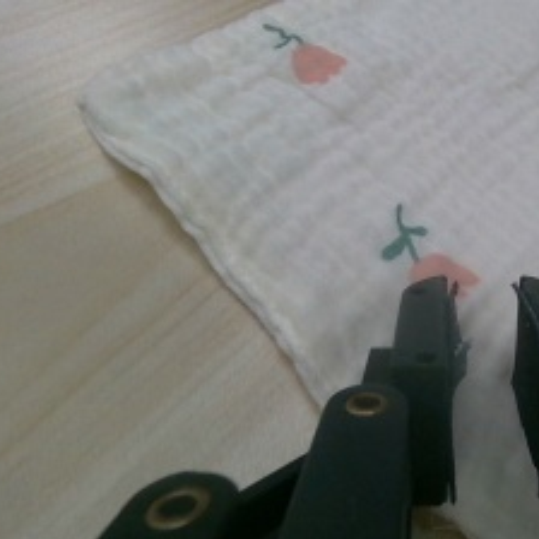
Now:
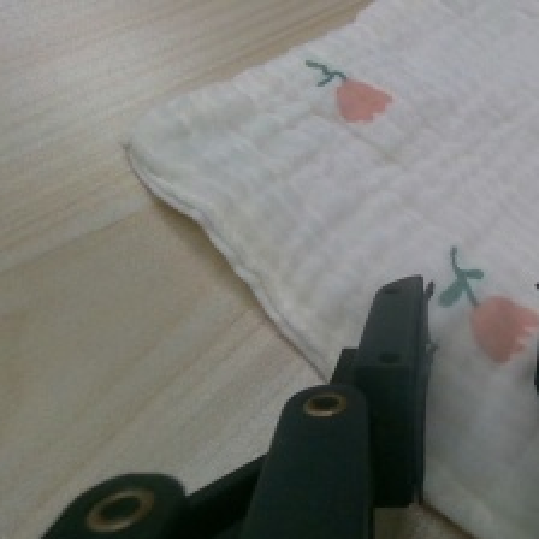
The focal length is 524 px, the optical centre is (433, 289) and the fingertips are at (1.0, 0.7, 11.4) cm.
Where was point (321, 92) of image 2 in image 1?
[277, 55]
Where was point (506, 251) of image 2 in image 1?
[452, 210]
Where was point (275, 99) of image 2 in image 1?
[231, 62]
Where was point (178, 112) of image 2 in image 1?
[133, 73]
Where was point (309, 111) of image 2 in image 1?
[264, 73]
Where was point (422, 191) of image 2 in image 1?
[373, 151]
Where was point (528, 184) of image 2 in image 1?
[479, 144]
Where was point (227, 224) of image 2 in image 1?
[175, 181]
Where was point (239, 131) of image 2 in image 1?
[194, 92]
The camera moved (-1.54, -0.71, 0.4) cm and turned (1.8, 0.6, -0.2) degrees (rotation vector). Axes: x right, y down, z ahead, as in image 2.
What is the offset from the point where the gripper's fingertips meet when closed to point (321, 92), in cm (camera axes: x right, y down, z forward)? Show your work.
In image 1: (277, 55)
Lens distortion: small
With the camera's turn undone = (277, 55) rotated by (-1.8, -0.6, 0.2) degrees = (274, 73)
Disparity in x = 274 - 321 = -47 px
Pixels from centre = 274 - 433 = -159 px
Depth = (focal length × move right - pixels from centre × move ahead) / disparity = (524 × (-1.54) - (-159) × 0.4) / (-47) = (-806.96 - (-63.6)) / (-47) = -743.36 / (-47) = 15.8 cm
Right of the camera = (x - centre x) × depth / focal length = (321 - 433) × 15.8 / 524 = -3.4 cm
Down from the camera = (y - centre y) × depth / focal length = (92 - 289) × 15.8 / 524 = -5.9 cm
Offset = (right, down, depth) - fingertips = (-3.4, -5.9, 15.8) - (1.0, 0.7, 11.4) = (-4.4, -6.6, 4.4) cm
If I closed now, would that point be between the fingertips? no
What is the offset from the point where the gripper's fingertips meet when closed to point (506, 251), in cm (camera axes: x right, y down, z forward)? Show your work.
In image 1: (452, 210)
Lens distortion: small
With the camera's turn undone = (452, 210) rotated by (-1.8, -0.6, 0.2) degrees = (447, 227)
Disparity in x = 447 - 506 = -59 px
Pixels from centre = 447 - 433 = 14 px
Depth = (focal length × move right - pixels from centre × move ahead) / disparity = (524 × (-1.54) - 14 × 0.4) / (-59) = (-806.96 - 5.6) / (-59) = -812.56 / (-59) = 13.8 cm
Right of the camera = (x - centre x) × depth / focal length = (506 - 433) × 13.8 / 524 = 1.9 cm
Down from the camera = (y - centre y) × depth / focal length = (251 - 289) × 13.8 / 524 = -1.0 cm
Offset = (right, down, depth) - fingertips = (1.9, -1.0, 13.8) - (1.0, 0.7, 11.4) = (0.9, -1.7, 2.4) cm
If I closed now, would that point be between the fingertips? no
